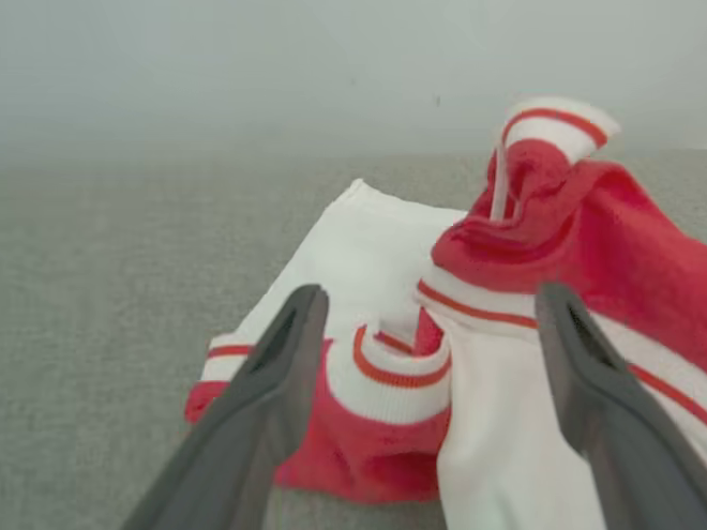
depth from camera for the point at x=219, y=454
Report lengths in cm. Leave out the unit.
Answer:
7.3
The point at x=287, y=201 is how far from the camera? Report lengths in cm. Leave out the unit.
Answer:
26.4
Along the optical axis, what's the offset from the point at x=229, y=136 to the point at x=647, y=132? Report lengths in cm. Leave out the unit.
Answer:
11.0
